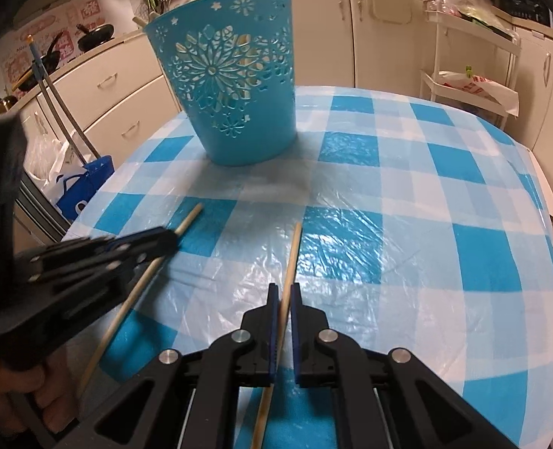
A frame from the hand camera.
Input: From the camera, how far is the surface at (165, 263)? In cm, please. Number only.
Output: 16.0
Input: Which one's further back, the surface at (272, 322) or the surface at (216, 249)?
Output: surface at (216, 249)
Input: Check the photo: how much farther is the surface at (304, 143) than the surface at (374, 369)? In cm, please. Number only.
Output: 17.0
